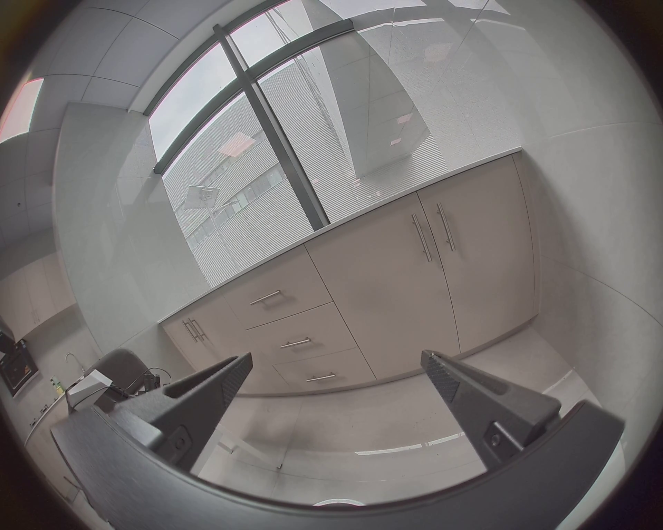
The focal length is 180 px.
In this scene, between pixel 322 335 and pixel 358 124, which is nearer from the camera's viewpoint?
pixel 322 335

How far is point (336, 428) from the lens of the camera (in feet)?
2.107

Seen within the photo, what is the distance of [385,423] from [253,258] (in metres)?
1.235

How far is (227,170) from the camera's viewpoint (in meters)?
1.043

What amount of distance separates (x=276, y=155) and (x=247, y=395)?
162.0 centimetres

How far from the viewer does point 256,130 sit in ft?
2.998

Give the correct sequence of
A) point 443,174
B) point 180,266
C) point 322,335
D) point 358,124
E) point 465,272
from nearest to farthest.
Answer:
point 443,174 < point 465,272 < point 322,335 < point 358,124 < point 180,266

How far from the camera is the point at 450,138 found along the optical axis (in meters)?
0.673

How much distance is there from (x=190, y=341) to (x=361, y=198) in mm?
1334

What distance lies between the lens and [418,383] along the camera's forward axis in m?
0.682

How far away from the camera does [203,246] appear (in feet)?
4.232

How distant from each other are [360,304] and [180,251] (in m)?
1.555

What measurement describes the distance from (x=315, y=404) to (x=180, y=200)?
71.77 inches

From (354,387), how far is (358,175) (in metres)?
1.140

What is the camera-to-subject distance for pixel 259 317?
0.695 metres

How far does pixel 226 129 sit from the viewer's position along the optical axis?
3.093 feet

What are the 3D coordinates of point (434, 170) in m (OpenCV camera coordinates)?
(0.581, -0.532, 0.848)

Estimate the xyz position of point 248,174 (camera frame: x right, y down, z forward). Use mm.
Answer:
(-535, -596, 1024)

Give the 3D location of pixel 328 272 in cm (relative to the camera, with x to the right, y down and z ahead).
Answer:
(-0.7, 2.0, 58.1)

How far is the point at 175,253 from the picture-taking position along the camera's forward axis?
1.201m

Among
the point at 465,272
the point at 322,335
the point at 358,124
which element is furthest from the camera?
the point at 358,124

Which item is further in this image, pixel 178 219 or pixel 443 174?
pixel 178 219

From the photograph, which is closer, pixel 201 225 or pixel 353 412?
pixel 353 412
